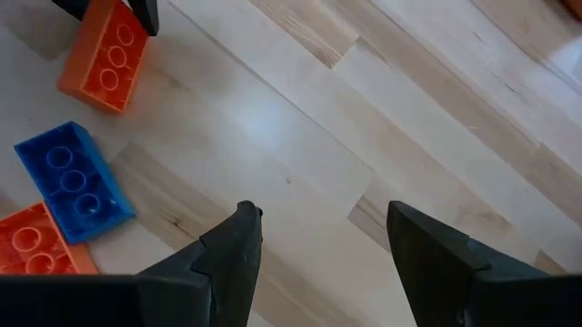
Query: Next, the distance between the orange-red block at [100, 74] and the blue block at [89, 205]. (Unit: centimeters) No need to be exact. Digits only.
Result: 8
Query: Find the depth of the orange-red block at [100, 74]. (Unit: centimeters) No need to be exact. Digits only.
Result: 18
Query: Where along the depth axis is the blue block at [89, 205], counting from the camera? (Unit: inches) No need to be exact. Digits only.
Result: 7
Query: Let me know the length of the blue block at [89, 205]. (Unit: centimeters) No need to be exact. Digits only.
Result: 7
